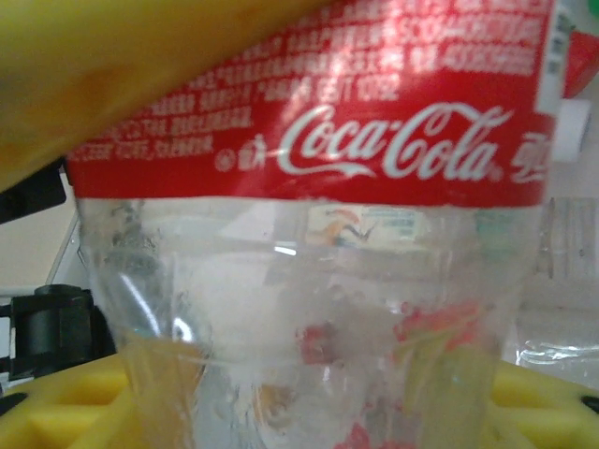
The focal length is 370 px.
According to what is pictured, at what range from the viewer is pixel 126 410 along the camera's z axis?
0.199 feet

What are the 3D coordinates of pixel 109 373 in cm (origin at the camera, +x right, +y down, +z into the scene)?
(-3.7, 2.9, 7.2)

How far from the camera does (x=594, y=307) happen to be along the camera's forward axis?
0.190 meters

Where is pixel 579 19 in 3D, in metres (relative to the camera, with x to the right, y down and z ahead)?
(0.158, -0.115, 0.205)

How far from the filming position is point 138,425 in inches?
2.44

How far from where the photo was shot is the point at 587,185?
0.197m

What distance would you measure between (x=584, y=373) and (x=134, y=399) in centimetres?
22.4

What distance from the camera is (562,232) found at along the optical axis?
0.201 meters

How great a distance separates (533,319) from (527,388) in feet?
0.545

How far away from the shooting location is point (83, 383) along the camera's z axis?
71 mm

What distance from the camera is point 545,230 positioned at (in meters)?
0.206

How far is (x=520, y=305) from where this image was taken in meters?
0.211

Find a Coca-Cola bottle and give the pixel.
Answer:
[309,234]

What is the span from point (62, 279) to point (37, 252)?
62mm

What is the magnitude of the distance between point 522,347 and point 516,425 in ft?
0.599
